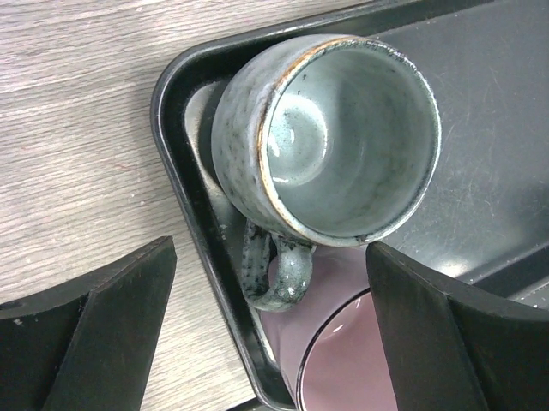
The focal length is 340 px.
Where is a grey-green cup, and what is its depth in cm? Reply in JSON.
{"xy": [327, 128], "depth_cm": 19.9}
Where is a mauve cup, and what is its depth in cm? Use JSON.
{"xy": [334, 378], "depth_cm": 18.6}
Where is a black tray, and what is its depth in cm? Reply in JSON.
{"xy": [479, 227], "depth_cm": 27.3}
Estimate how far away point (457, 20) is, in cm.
22.6
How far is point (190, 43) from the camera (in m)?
0.180
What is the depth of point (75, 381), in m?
0.075
